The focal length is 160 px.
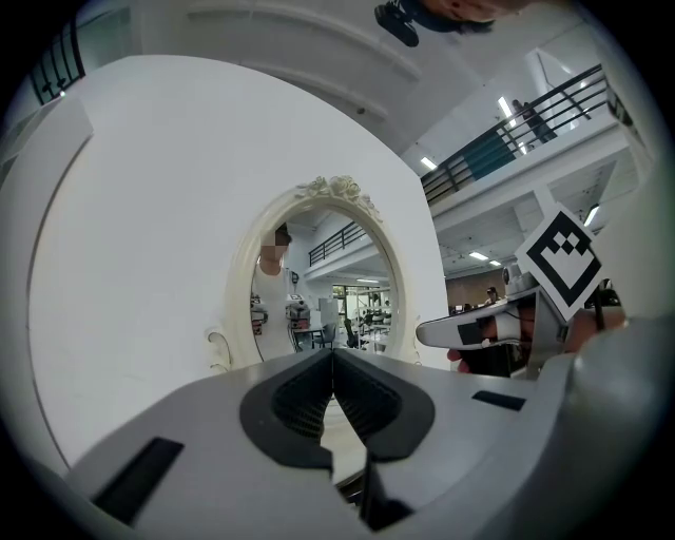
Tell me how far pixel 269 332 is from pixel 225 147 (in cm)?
50.1

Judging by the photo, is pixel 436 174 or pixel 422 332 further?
pixel 436 174

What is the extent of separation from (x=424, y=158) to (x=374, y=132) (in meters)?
1.670

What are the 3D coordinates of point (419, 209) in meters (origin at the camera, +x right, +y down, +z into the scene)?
(0.468, -0.335, 0.793)

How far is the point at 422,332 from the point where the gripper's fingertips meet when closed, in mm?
90

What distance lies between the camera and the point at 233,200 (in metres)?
0.310

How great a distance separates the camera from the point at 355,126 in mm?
729

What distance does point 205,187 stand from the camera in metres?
0.282

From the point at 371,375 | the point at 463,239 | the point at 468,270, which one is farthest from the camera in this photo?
the point at 468,270

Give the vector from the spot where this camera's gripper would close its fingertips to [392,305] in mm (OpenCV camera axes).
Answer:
(190, 69, 409)

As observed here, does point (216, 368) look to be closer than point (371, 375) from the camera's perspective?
No

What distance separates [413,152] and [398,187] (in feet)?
15.089

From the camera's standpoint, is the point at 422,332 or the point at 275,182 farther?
the point at 275,182

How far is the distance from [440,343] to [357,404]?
0.104 meters

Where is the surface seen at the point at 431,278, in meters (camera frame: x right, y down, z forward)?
(0.458, 0.045, 0.684)

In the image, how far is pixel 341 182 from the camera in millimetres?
440

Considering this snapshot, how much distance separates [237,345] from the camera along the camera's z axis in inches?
10.17

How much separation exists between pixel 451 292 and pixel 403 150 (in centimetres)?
563.2

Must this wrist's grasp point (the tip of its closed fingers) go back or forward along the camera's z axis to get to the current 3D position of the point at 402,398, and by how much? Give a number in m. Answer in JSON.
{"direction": "back", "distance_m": 0.063}

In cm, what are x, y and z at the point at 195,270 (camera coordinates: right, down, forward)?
(-27.0, 0.2, 25.0)

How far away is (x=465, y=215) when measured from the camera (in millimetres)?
2142

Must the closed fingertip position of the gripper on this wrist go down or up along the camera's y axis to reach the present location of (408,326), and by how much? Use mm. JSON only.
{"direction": "down", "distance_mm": 137}

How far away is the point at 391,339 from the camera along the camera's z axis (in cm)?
48.8

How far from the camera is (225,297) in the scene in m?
0.268

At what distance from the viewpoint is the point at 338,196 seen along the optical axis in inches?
17.74

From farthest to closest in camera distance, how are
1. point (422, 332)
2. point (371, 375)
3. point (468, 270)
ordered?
point (468, 270)
point (422, 332)
point (371, 375)

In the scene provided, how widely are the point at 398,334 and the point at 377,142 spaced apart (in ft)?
3.368
